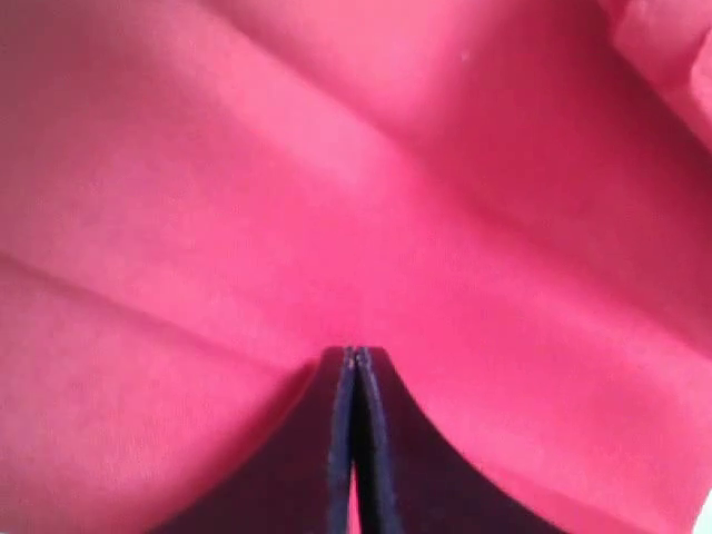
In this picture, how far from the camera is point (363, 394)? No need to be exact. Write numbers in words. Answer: ten centimetres
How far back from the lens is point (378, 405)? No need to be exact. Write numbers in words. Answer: nine centimetres
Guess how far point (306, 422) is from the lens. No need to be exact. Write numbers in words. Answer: eight centimetres
